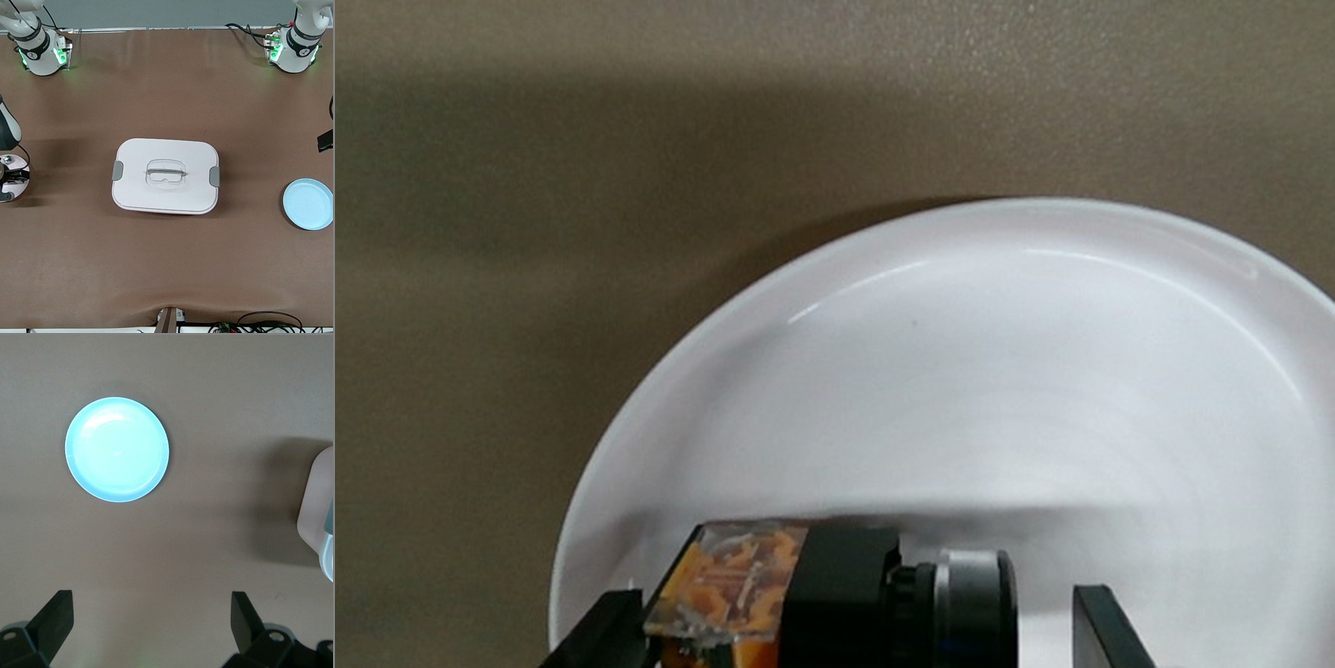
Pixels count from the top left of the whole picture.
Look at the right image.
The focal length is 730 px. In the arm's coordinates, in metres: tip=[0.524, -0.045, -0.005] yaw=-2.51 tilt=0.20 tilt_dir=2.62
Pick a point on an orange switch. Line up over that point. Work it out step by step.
Orange switch: pixel (829, 633)
Going straight down, the gripper lands at: (858, 600)
Gap right in the picture: about -0.006 m
Gap up in the picture: about 0.019 m (as if seen from straight overhead; perspective puts the point's pixel below the landing spot)
Picture right, in the arm's axes = (cos(yaw), sin(yaw)) = (cos(-2.51), sin(-2.51)) = (-0.807, -0.590)
Picture up, in the arm's axes = (-sin(yaw), cos(yaw)) = (0.590, -0.807)
Move = gap right * picture right + gap up * picture up = -0.006 * (-0.807, -0.590) + 0.019 * (0.590, -0.807) = (0.016, -0.012) m
New position = tip + move = (0.524, -0.045) + (0.016, -0.012) = (0.540, -0.057) m
Length of the move = sqrt(0.016^2 + (-0.012)^2) = 0.02000 m
Lined up before the move (within 0.02 m)? 0.02000 >= 0.02, so no
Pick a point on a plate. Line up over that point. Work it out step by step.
Plate: pixel (1147, 391)
Going straight down, the gripper lands at: (858, 600)
Gap right in the picture: about 0.063 m
Gap up in the picture: about 0.048 m
Picture right, in the arm's axes = (cos(yaw), sin(yaw)) = (cos(-2.51), sin(-2.51)) = (-0.807, -0.590)
Picture up, in the arm's axes = (-sin(yaw), cos(yaw)) = (0.590, -0.807)
Move = gap right * picture right + gap up * picture up = 0.063 * (-0.807, -0.590) + 0.048 * (0.590, -0.807) = (-0.023, -0.076) m
New position = tip + move = (0.524, -0.045) + (-0.023, -0.076) = (0.501, -0.121) m
Length of the move = sqrt((-0.023)^2 + (-0.076)^2) = 0.079 m
Lined up before the move (within 0.02 m)? 0.079 >= 0.02, so no
